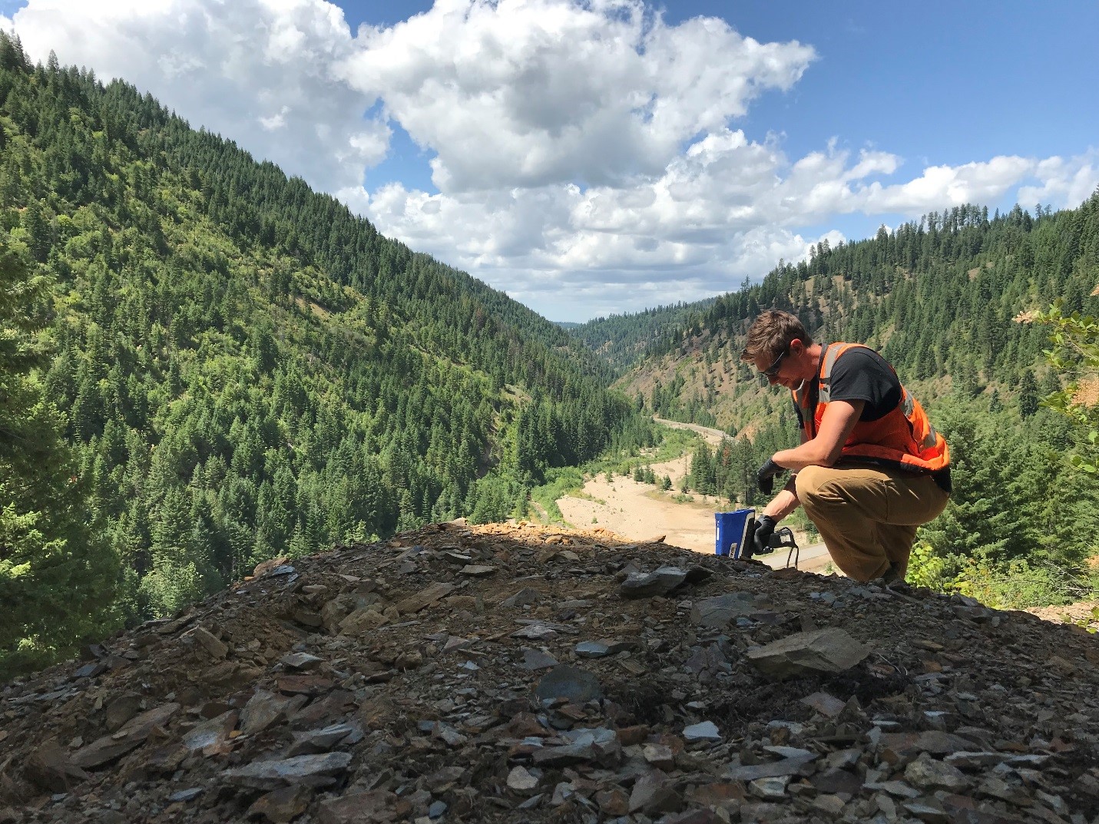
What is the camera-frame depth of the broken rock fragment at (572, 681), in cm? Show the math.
Edge pixels: (535, 691), (601, 691)
Real size parallel to the image plane: about 36.2 cm
Apparent size = 601 - 535 = 66 px
Focal length: about 630 px
Distance = focal length * real size / apparent size = 630 * 36.2 / 66 = 345.5 cm
